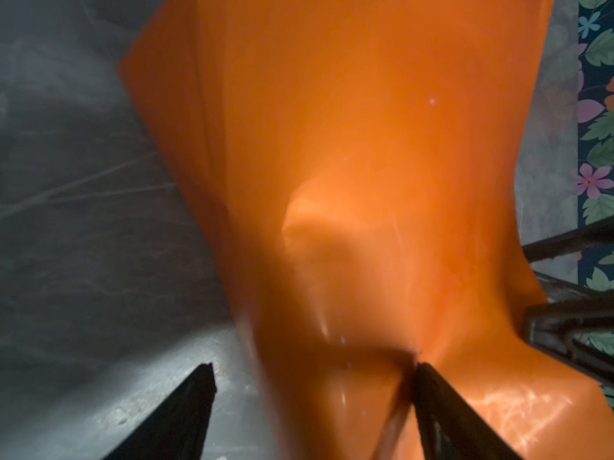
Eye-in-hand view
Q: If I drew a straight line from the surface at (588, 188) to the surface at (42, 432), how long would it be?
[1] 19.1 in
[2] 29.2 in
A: [2]
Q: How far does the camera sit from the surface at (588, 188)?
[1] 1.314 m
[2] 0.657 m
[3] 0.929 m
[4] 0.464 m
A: [4]
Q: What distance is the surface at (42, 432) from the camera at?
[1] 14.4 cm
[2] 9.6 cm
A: [2]
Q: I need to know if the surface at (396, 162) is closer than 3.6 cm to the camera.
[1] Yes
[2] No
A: [2]
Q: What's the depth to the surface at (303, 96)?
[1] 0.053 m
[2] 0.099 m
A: [1]
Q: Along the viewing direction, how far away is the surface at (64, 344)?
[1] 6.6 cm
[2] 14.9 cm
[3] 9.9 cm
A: [3]
